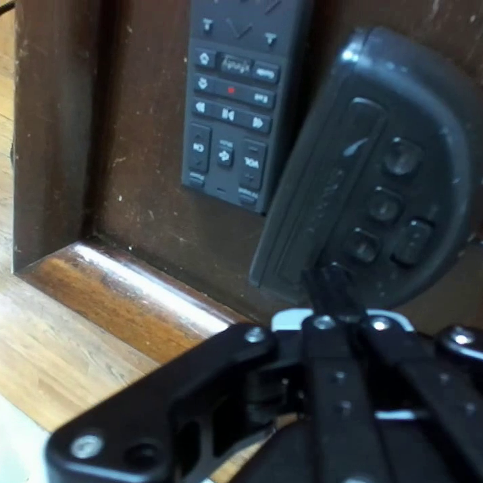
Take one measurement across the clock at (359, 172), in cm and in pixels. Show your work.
Physical size ≈ 6.3 cm
Endpoints: (294, 146), (480, 222)
Size in the image = √((480 − 294)² + (222 − 146)²) = 201 px
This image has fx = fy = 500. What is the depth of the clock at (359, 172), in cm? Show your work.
Distance = focal length × physical size ÷ size in the image = 500 × 6.3 ÷ 201 = 15.7 cm
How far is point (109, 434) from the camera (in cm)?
8.7
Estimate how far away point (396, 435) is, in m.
0.090
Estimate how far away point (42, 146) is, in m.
0.240
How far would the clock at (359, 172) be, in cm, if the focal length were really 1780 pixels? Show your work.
Distance = focal length × physical size ÷ size in the image = 1780 × 6.3 ÷ 201 = 55.8 cm
